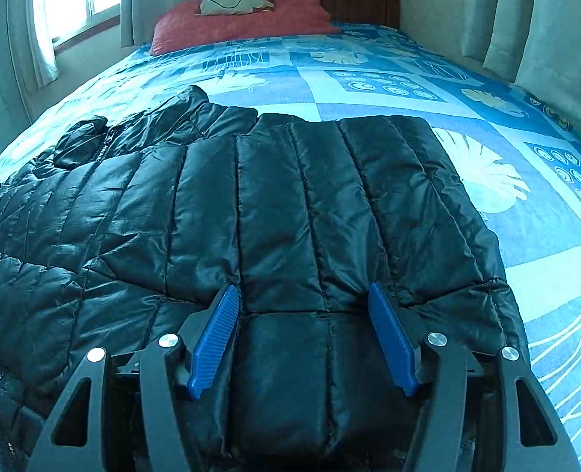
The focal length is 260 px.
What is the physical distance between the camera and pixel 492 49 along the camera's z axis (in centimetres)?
37.0

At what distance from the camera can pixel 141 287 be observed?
0.12 m

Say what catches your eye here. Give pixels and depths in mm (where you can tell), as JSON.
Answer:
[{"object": "jacket", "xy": [261, 204], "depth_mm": 143}, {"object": "bed", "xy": [561, 247]}]

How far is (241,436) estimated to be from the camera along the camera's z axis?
0.08 meters

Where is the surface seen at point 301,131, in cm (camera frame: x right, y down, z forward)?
(0.8, -7.6, 18.3)

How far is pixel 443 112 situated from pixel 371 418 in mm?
344

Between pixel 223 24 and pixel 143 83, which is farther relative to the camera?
pixel 223 24

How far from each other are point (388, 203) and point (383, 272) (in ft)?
0.14

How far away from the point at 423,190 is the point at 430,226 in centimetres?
2.5

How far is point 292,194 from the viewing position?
0.15 metres

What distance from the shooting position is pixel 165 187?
150mm

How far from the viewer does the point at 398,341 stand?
7.7 cm

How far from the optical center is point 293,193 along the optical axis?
0.15 m

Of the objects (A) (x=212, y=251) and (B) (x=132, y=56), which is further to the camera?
(B) (x=132, y=56)

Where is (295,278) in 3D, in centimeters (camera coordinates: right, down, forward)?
(0.2, 1.9, 11.9)

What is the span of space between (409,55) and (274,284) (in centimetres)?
81.2

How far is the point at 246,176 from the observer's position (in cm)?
15.5

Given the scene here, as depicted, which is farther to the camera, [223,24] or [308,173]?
[223,24]
